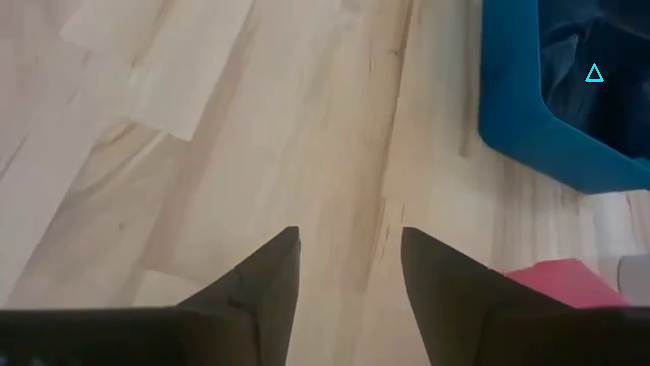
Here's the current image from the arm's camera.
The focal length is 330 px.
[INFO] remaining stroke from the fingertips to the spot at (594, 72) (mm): 239
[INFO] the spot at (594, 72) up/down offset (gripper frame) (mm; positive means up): 47
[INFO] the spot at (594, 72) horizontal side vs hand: right
